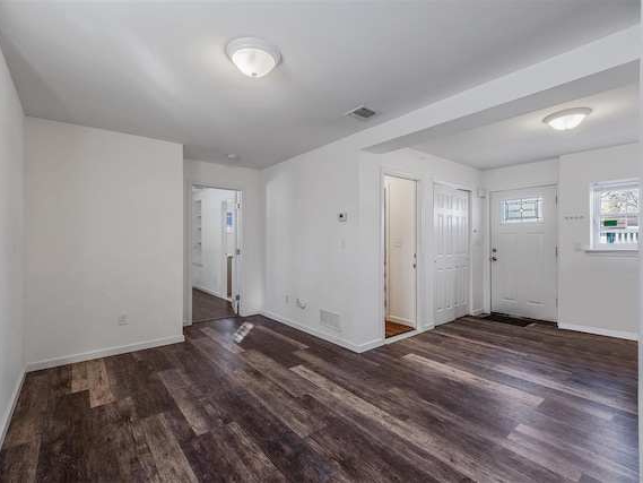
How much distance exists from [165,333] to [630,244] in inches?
233

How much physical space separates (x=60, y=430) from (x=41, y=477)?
0.47 metres

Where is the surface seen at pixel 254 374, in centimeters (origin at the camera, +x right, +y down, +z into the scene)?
(-62, 123, 286)

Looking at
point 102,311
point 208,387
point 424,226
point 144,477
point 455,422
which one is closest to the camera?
point 144,477

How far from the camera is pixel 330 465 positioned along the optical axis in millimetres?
1721

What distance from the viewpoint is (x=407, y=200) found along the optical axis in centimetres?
443

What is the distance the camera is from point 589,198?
14.0 feet

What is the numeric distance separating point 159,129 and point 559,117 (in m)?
3.98

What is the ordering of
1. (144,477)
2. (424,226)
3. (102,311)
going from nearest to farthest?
(144,477)
(102,311)
(424,226)

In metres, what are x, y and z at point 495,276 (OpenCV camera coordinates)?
(2.97, 0.60, 5.33)

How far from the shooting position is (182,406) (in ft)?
7.62

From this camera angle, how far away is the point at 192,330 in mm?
4257

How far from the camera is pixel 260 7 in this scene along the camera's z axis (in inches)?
62.3

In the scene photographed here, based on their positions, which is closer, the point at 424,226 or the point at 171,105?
the point at 171,105

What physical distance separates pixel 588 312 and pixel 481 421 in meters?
3.29

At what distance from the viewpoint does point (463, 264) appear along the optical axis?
5.05m

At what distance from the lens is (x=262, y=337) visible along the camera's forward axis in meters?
3.96

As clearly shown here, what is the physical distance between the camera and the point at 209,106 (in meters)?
2.75

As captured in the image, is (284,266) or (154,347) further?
(284,266)

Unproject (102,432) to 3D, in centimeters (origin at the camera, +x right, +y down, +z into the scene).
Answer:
(-142, 124, 201)

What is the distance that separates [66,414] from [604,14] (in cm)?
414

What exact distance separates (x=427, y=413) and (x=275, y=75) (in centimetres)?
266

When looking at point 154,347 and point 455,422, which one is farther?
point 154,347
